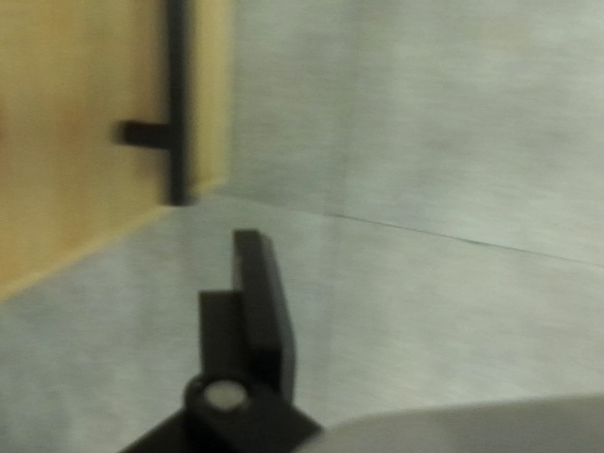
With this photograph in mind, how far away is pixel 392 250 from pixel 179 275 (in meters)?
0.128

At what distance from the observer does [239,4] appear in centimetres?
34.1

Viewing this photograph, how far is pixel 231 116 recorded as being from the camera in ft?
1.184

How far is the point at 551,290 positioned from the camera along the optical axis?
1.053 ft

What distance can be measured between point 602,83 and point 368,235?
0.115 m

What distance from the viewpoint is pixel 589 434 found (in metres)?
0.083

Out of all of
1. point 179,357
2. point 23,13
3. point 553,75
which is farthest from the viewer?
point 179,357

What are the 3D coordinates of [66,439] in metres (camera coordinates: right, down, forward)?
(-0.170, 0.154, 0.508)

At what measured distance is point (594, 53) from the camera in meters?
0.286

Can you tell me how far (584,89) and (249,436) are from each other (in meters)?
0.236

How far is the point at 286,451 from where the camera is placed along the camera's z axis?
0.292 ft

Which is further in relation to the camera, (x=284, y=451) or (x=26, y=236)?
(x=26, y=236)

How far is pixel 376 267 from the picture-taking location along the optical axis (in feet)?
1.159

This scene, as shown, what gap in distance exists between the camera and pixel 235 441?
9.9 cm

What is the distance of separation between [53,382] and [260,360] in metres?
0.425

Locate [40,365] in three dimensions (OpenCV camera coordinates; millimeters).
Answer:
(-183, 98, 494)

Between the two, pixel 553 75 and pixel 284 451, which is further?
pixel 553 75

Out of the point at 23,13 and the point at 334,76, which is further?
the point at 334,76

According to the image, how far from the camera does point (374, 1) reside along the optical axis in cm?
31.4

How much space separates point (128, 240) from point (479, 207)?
201 millimetres

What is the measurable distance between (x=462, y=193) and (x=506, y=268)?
3.8cm

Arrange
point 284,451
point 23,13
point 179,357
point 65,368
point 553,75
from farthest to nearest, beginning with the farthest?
1. point 65,368
2. point 179,357
3. point 553,75
4. point 23,13
5. point 284,451

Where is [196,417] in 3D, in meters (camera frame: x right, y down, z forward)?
(-0.015, 0.027, 0.103)
